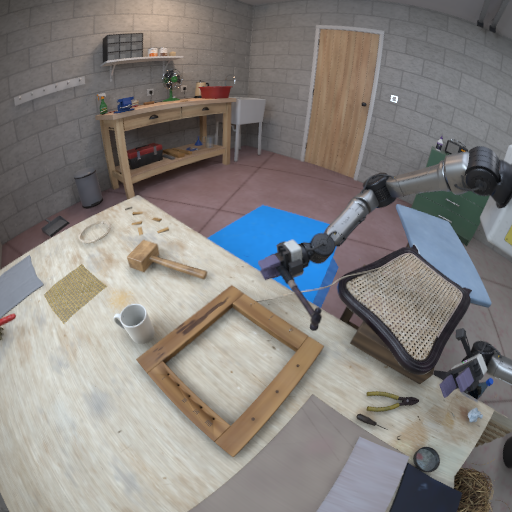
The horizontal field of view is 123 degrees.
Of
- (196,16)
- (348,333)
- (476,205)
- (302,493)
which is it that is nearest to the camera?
(302,493)

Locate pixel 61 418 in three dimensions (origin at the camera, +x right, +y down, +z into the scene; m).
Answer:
(-0.515, 0.430, 0.377)

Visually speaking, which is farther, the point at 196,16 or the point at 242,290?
the point at 196,16

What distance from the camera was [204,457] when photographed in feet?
1.284

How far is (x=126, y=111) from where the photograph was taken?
1.578 metres

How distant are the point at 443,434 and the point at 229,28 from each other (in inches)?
166.42

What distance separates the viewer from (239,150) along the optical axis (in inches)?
138.91

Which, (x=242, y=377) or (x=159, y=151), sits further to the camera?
(x=159, y=151)

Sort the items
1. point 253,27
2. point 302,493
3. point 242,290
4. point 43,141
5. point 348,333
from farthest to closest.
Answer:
point 253,27 → point 43,141 → point 242,290 → point 348,333 → point 302,493

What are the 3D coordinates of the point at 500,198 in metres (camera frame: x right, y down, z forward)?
(0.600, -0.141, 0.354)

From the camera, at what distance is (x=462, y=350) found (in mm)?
1008

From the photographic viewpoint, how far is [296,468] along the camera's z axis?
37.8 cm

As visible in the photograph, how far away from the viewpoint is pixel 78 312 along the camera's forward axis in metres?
0.648

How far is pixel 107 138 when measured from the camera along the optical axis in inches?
77.05

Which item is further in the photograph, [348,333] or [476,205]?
[476,205]

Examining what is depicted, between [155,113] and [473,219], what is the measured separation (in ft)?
11.002

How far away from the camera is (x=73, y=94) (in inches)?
57.75

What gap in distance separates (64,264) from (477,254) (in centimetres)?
341.3

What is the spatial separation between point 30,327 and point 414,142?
136.46 inches

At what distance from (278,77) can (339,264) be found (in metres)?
2.904

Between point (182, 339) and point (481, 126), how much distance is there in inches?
126.29

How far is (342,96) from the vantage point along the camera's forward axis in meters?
2.409

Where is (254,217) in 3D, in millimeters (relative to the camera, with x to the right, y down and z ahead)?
(-12, -316, 1945)
